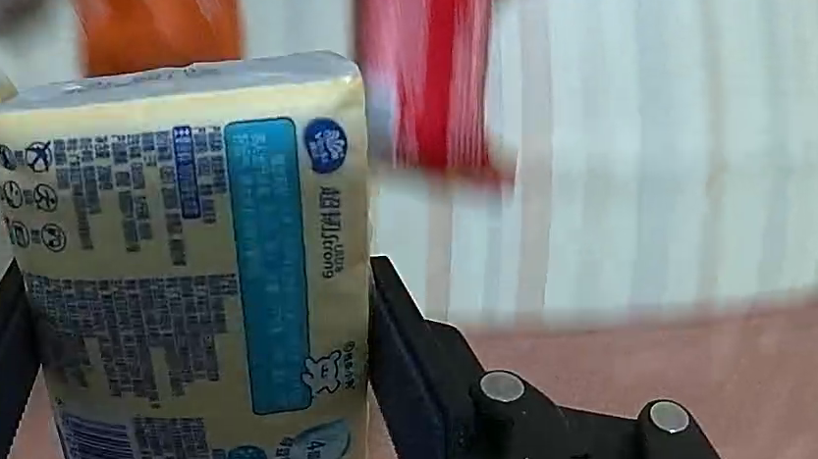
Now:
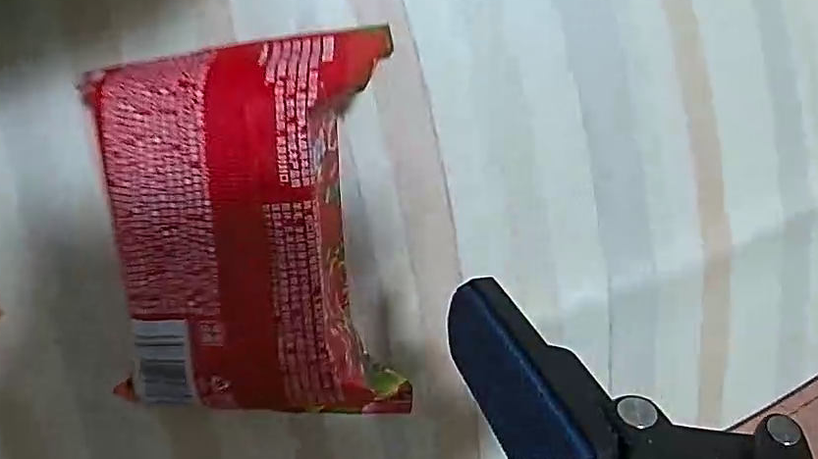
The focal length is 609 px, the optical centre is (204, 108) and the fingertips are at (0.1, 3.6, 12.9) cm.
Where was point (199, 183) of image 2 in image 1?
[420, 28]
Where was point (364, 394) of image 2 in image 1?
[488, 167]
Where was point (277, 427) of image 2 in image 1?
[423, 182]
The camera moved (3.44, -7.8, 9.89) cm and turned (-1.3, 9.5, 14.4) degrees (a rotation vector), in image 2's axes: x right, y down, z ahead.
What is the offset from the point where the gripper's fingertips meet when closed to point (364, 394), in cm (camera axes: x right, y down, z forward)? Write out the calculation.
Match in image 1: (488, 167)
Lens distortion: too large to triangulate
Depth by eye ≈ 13.8 cm
Right of the camera ≈ 4.1 cm
Down from the camera ≈ 7.3 cm
Offset = (right, down, depth) - fingertips = (4.1, 7.3, 13.8) - (0.1, 3.6, 12.9) = (4.0, 3.7, 0.9) cm
Between the fingers? no
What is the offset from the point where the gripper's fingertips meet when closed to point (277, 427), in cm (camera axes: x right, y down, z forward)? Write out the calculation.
Match in image 1: (423, 182)
Lens distortion: too large to triangulate
Depth by eye ≈ 15.9 cm
Right of the camera ≈ 2.1 cm
Down from the camera ≈ 9.3 cm
Offset = (right, down, depth) - fingertips = (2.1, 9.3, 15.9) - (0.1, 3.6, 12.9) = (2.0, 5.7, 3.0) cm
Between the fingers? no
